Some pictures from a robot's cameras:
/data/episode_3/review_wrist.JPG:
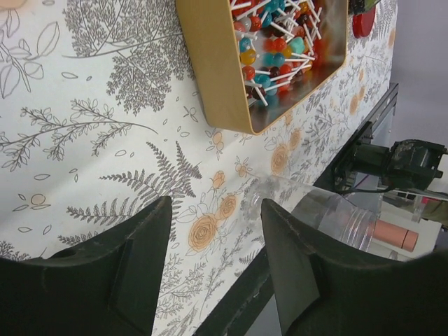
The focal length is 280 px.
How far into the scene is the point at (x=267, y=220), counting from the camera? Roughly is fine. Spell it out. One hundred twenty-nine millimetres.
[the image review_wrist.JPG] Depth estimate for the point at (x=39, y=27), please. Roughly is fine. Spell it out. One hundred forty-five millimetres.
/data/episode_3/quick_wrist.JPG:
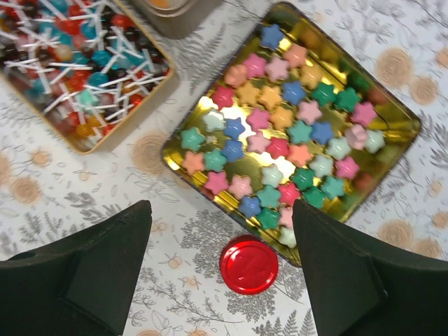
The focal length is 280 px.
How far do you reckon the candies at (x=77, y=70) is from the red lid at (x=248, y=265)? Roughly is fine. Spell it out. Two hundred fifty-seven millimetres.
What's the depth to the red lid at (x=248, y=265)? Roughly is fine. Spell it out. Two hundred ninety-one millimetres.
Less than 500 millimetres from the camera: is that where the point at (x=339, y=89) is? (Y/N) Y.
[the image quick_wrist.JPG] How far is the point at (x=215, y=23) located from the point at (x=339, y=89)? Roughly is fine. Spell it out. One hundred forty-one millimetres.
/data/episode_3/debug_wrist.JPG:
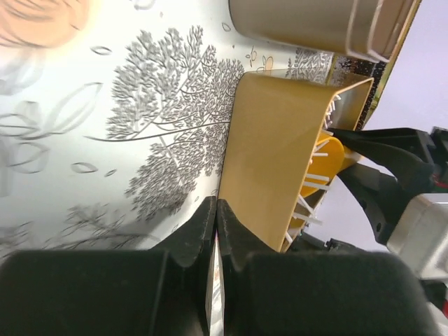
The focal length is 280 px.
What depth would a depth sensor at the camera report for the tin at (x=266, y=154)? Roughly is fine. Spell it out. One hundred fifty-two millimetres.
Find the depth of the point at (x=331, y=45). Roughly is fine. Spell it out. One hundred eleven millimetres.
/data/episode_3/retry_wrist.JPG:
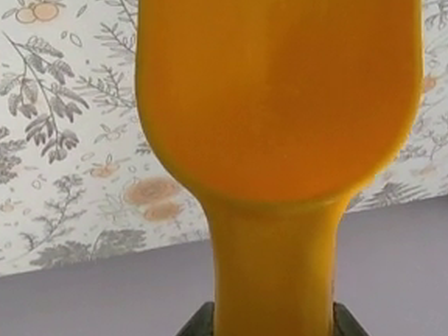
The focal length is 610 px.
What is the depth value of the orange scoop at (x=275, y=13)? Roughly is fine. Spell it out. Ninety-six millimetres.
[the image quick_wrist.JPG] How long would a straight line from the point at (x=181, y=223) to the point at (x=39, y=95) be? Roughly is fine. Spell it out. One hundred eighty-six millimetres.
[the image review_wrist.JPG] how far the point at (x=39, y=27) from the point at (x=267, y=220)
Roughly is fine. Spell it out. One hundred fifty-six millimetres.
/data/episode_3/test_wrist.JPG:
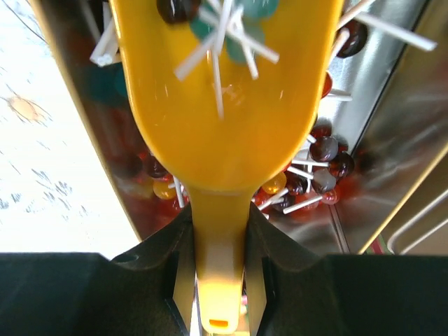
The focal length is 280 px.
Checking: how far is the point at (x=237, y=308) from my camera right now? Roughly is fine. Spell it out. One hundred twenty-seven millimetres.
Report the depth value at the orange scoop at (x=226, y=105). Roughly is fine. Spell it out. One hundred three millimetres.
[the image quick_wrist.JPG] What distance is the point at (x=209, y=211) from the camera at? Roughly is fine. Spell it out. Two hundred ninety-six millimetres.
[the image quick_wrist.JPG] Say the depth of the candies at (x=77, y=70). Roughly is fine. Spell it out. Two hundred fifty-nine millimetres.
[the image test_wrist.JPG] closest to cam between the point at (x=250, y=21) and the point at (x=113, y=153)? The point at (x=250, y=21).
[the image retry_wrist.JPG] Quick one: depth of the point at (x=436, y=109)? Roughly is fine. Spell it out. Four hundred thirty-seven millimetres.
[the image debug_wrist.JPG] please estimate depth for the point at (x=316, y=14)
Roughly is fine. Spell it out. One hundred three millimetres.
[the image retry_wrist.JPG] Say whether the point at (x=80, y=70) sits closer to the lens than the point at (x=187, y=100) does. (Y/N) N.
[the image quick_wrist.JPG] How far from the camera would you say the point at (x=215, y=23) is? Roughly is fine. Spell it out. Two hundred seventy-three millimetres.
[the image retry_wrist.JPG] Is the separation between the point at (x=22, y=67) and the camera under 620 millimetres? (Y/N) Y.
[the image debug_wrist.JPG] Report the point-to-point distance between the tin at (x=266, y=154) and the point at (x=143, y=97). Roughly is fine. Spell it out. Seventy-seven millimetres.
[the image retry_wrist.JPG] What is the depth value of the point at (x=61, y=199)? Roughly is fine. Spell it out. Four hundred two millimetres.
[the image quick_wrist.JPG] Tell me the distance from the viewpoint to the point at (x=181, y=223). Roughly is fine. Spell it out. Two hundred ninety-seven millimetres.
